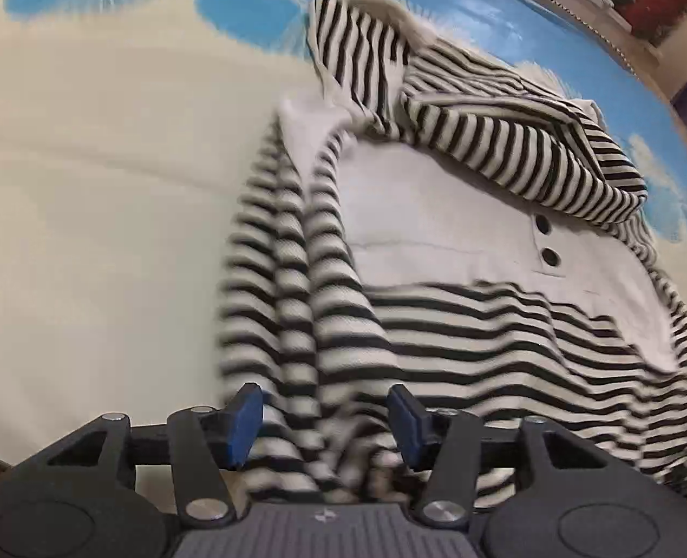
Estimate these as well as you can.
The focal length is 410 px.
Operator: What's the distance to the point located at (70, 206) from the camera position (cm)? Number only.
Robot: 21.5
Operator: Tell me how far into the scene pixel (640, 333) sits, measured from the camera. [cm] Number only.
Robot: 32.2
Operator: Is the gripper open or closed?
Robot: It is open.
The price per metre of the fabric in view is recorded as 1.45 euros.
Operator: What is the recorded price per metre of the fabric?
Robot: 1.45 euros per metre.
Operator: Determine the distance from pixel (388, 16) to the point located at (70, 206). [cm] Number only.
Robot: 38.5
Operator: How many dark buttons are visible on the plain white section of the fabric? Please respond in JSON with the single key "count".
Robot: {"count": 2}
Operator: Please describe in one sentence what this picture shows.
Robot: A dark robotic gripper with blue-tipped fingers is positioned over a black-and-white striped garment with a plain white section, which lies on a cream and blue surface.
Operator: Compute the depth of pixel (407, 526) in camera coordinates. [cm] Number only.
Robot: 5.5
